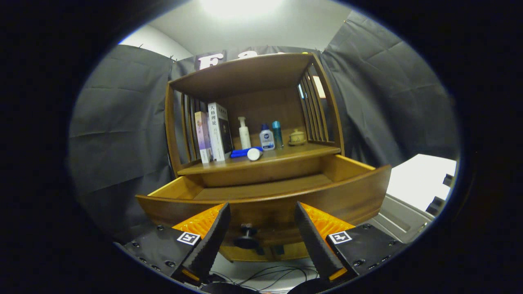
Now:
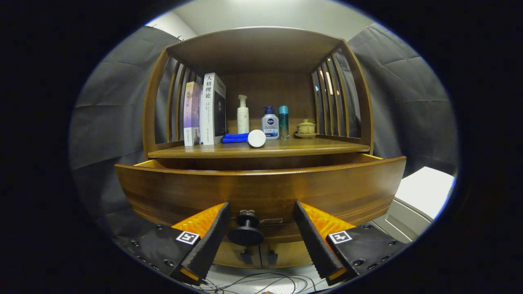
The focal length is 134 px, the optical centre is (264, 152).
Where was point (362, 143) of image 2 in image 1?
[336, 145]
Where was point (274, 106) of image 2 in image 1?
[268, 122]
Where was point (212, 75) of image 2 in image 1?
[214, 104]
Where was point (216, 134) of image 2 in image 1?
[225, 152]
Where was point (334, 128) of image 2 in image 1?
[318, 134]
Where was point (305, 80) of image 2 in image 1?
[292, 93]
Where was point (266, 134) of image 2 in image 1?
[264, 147]
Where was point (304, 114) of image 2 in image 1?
[295, 123]
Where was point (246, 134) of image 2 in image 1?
[247, 150]
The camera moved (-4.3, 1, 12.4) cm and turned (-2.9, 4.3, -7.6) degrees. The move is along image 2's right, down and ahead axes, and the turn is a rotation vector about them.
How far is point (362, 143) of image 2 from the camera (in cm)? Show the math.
Match in image 1: (336, 145)
Lens distortion: too large to triangulate
Depth ~ 26.7 cm
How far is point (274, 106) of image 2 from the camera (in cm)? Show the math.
Match in image 1: (268, 122)
Lens distortion: too large to triangulate
Depth ~ 57.0 cm
